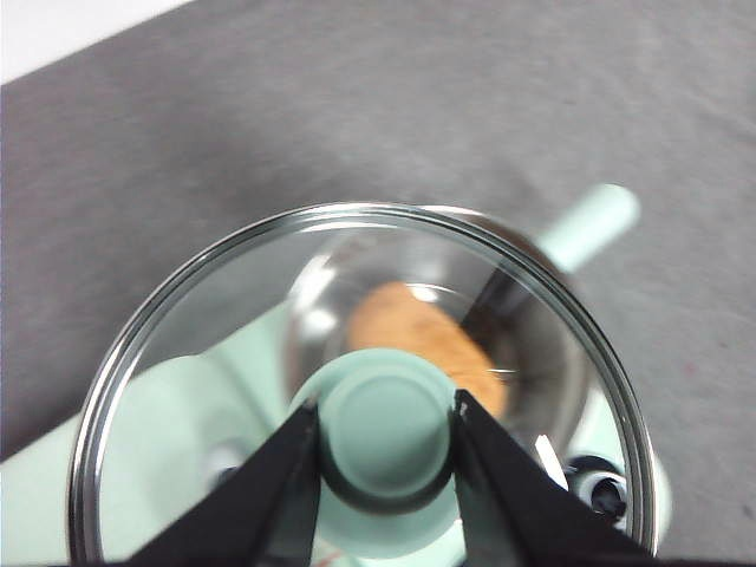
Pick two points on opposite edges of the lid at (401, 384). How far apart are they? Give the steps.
True span ≈ 15.1 cm
Edges: (93, 384), (629, 384)
Apparent span = 629 - 93 = 536 px
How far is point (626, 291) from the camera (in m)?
0.44
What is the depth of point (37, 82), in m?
0.46
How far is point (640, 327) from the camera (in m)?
0.43
